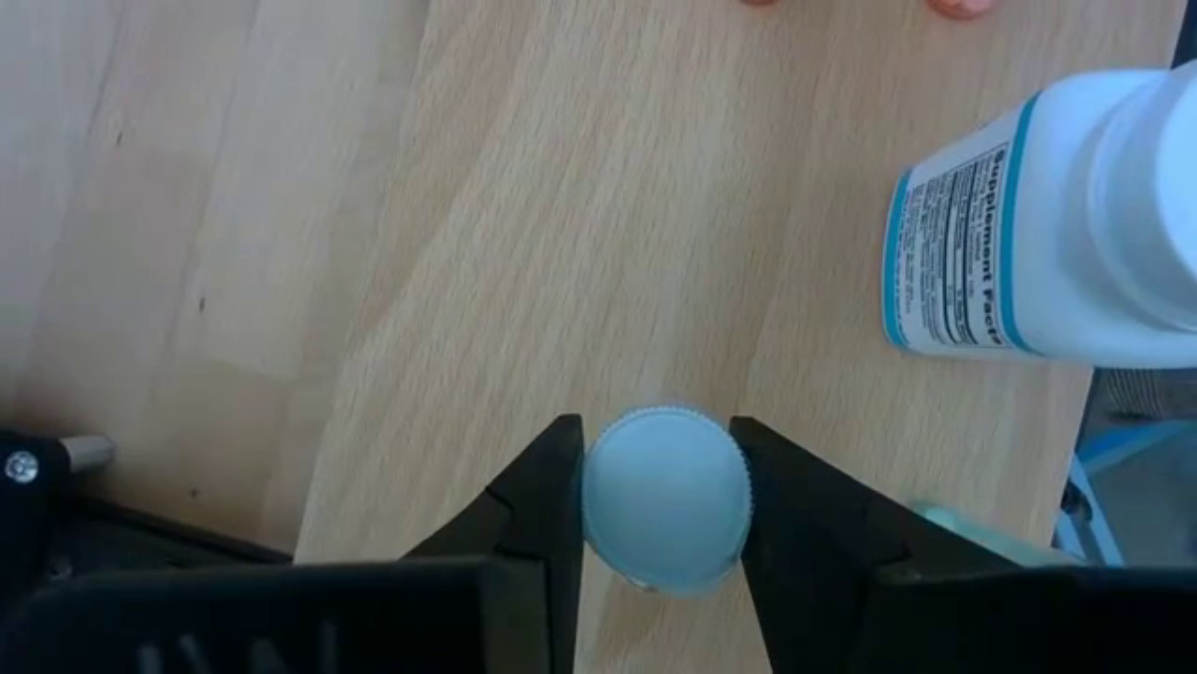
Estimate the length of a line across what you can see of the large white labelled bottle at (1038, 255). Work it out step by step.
True size ≈ 4.5 cm
Opposite edges: (1038, 94), (1038, 354)
Apparent size = 354 − 94 = 260 px
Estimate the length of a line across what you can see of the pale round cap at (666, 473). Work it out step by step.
True size ≈ 2.7 cm
Opposite edges: (666, 407), (666, 592)
Apparent size = 592 − 407 = 185 px
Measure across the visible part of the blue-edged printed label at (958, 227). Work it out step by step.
True size ≈ 4.6 cm
Opposite edges: (958, 354), (959, 141)
Apparent size = √((959 − 958)² + (354 − 141)²) = 213 px
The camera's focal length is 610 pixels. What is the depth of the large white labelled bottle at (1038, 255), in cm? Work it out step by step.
Depth = focal length × true size ÷ apparent size = 610 × 4.5 ÷ 260 = 10.6 cm
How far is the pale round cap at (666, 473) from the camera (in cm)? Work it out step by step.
Depth = focal length × true size ÷ apparent size = 610 × 2.7 ÷ 185 = 8.9 cm
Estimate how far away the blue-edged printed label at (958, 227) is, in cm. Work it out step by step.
Depth = focal length × true size ÷ apparent size = 610 × 4.6 ÷ 213 = 13.2 cm
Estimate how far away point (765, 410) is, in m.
0.161
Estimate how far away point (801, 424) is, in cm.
16.0
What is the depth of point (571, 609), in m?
0.082
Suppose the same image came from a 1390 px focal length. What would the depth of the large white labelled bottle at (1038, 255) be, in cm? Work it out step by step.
Depth = focal length × true size ÷ apparent size = 1390 × 4.5 ÷ 260 = 24.1 cm
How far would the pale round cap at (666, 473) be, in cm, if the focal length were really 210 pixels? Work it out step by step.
Depth = focal length × true size ÷ apparent size = 210 × 2.7 ÷ 185 = 3.1 cm
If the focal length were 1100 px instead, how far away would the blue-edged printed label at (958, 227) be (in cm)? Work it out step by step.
Depth = focal length × true size ÷ apparent size = 1100 × 4.6 ÷ 213 = 23.8 cm
